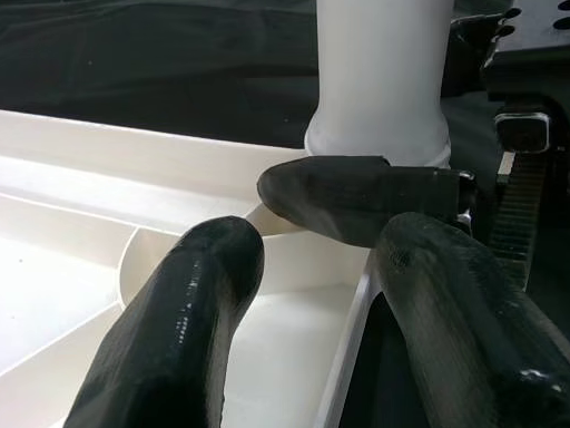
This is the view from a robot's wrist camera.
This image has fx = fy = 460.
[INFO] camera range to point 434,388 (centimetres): 7.3
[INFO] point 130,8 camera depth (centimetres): 45.9
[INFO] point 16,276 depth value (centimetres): 20.5
